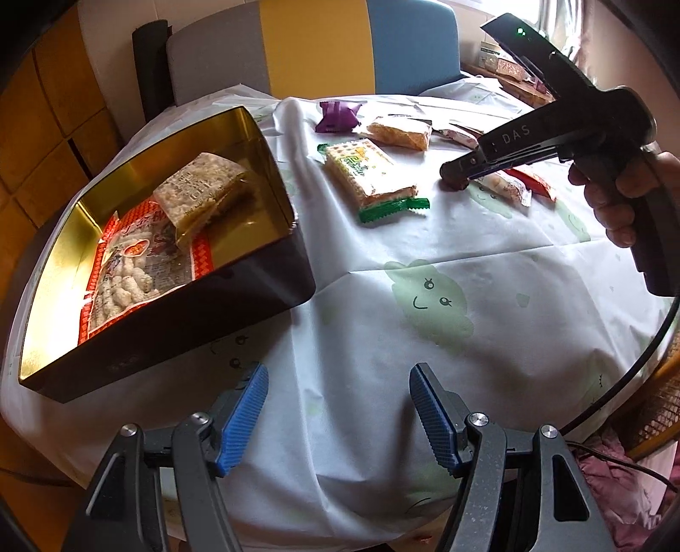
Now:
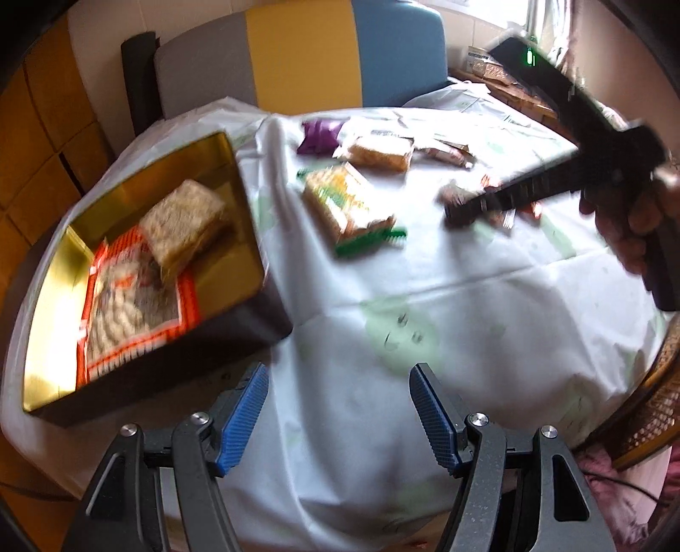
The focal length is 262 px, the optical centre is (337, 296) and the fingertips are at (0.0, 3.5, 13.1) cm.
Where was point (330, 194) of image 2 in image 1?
[353, 163]
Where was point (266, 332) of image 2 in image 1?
[288, 291]
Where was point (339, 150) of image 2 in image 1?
[358, 128]
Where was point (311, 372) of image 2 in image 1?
[335, 334]
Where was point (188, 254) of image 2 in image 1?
[205, 218]
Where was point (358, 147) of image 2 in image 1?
[377, 125]
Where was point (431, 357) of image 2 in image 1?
[459, 321]
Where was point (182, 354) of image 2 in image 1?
[194, 314]
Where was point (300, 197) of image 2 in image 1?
[321, 167]
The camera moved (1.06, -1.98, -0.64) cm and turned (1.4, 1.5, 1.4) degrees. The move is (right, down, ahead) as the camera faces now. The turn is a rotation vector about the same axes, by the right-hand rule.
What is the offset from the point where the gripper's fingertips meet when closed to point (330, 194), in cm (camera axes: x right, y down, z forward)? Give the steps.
In image 1: (353, 163)
Lens distortion: too large to triangulate
Depth by eye ≈ 20.2 cm
Right of the camera ≈ -0.6 cm
Down from the camera ≈ -8.3 cm
Offset = (right, down, depth) − fingertips = (-0.6, -8.3, 20.2) − (0.0, 3.5, 13.1) = (-0.6, -11.8, 7.1) cm
Would closing now pinch that exact spot? no
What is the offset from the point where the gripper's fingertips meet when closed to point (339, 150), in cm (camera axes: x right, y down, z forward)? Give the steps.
In image 1: (358, 128)
Lens distortion: too large to triangulate
Depth by eye ≈ 26.1 cm
Right of the camera ≈ 0.2 cm
Down from the camera ≈ -16.3 cm
Offset = (right, down, depth) − fingertips = (0.2, -16.3, 26.1) − (0.0, 3.5, 13.1) = (0.2, -19.8, 13.0) cm
Would closing now pinch that exact spot? no
